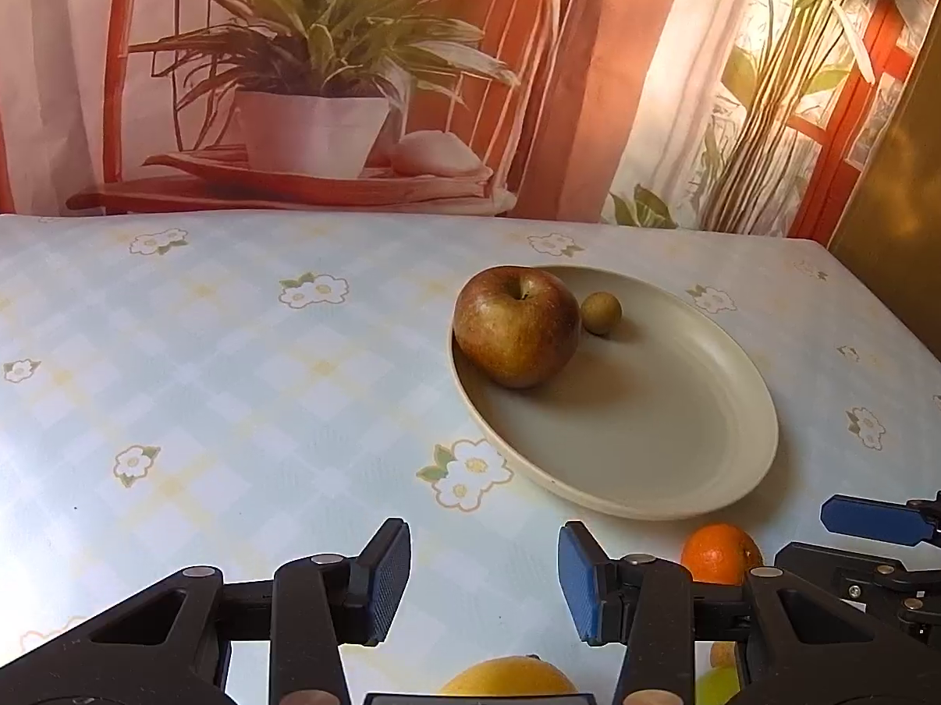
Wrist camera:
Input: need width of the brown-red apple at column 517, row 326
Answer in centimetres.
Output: About 6.5 centimetres across.
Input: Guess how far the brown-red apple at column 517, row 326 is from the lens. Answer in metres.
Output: 0.280 metres.
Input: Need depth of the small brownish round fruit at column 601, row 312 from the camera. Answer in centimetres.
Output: Somewhere near 36.0 centimetres.
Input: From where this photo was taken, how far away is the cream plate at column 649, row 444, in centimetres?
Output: The cream plate at column 649, row 444 sits about 31.1 centimetres away.
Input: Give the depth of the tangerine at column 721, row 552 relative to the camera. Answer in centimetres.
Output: Somewhere near 23.5 centimetres.
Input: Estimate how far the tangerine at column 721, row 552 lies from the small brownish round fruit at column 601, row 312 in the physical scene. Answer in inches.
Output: Best guess: 6.9 inches.
